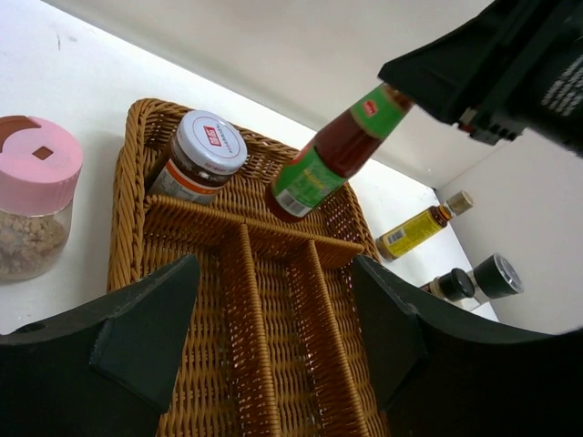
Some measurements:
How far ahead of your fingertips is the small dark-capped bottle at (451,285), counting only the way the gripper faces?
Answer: around 5.5 inches
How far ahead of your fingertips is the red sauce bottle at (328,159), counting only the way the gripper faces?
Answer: around 6.2 inches
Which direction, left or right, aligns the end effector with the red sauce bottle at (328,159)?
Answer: right
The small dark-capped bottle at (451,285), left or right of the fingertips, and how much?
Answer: 8.4 inches right
